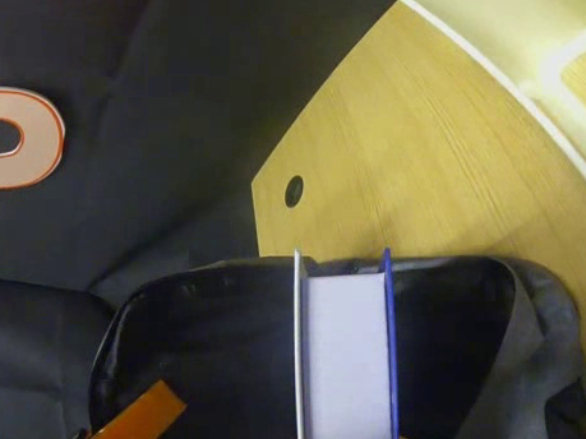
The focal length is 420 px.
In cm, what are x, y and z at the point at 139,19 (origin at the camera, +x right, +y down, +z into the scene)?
(-20.5, -30.5, 45.5)

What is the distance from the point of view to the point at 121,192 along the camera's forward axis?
0.757 meters

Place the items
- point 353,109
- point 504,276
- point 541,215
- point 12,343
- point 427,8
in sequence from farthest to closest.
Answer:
point 12,343 > point 353,109 > point 541,215 > point 504,276 > point 427,8

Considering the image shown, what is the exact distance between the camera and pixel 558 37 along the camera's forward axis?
0.251 meters

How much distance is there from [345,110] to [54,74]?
1.410 ft

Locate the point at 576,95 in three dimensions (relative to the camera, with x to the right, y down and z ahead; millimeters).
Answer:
(214, -122, 252)

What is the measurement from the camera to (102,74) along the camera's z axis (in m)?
0.513

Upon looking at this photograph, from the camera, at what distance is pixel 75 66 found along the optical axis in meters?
0.483

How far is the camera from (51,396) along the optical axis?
784mm

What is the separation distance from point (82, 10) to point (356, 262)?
50.8 cm

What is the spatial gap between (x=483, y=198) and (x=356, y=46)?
0.394m

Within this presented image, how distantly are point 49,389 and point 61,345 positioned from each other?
13.1cm

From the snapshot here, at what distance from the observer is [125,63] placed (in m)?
0.511

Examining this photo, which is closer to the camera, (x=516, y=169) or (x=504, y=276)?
(x=504, y=276)

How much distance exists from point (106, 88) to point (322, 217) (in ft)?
1.284

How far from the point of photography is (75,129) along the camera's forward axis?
585 millimetres

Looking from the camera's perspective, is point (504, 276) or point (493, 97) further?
point (493, 97)

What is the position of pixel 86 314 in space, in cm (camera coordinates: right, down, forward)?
(-53.4, 25.1, 92.7)

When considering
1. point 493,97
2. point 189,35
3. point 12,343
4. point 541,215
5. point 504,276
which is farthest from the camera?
point 12,343

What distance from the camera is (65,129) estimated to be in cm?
57.6

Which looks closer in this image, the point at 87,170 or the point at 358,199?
the point at 358,199

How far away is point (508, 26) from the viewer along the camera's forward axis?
250 millimetres

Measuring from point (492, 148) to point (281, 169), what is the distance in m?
0.443
